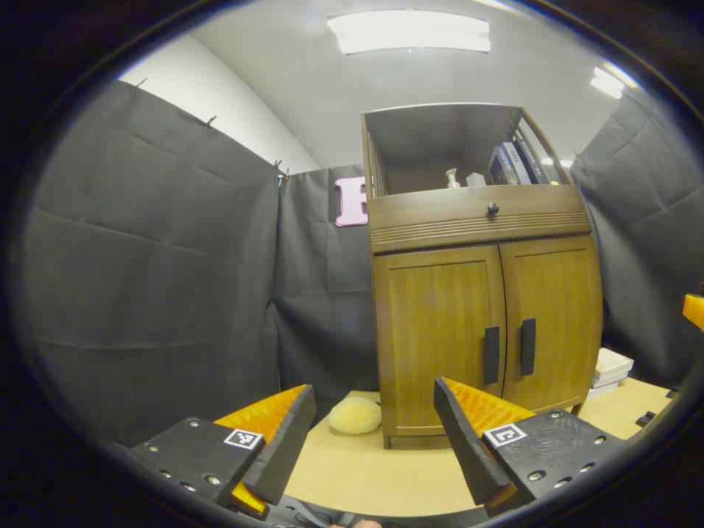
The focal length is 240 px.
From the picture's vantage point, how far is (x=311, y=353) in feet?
3.345

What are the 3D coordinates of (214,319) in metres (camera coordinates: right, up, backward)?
(-0.548, -0.243, -0.792)

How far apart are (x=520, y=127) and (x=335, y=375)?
145.1 cm

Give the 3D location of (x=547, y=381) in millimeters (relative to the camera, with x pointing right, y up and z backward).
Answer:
(414, -289, -308)

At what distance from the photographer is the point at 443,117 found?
666 mm

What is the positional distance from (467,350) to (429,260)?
0.737ft

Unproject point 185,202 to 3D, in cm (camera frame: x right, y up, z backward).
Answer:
(-69.5, 29.0, -76.0)

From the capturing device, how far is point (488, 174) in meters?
0.823

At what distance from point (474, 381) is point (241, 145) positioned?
1.562 metres

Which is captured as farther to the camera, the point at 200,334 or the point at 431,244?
the point at 200,334

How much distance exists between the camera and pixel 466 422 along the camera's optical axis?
8.0 cm

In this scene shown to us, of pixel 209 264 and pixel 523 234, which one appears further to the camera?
pixel 209 264

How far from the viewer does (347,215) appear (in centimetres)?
115.0

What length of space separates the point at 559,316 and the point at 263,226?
4.149 ft

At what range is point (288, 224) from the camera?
118.5 cm

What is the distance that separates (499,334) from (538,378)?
0.164 metres

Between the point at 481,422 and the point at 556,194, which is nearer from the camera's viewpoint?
the point at 481,422

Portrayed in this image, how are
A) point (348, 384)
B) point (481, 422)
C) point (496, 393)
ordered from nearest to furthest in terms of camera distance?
point (481, 422) < point (496, 393) < point (348, 384)

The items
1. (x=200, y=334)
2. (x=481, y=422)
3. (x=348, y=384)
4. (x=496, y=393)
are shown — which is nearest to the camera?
(x=481, y=422)

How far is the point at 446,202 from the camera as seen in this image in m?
0.467

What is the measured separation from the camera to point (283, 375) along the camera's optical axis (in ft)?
3.348

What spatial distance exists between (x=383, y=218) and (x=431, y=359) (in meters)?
0.360

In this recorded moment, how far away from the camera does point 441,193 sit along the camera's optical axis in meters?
0.476
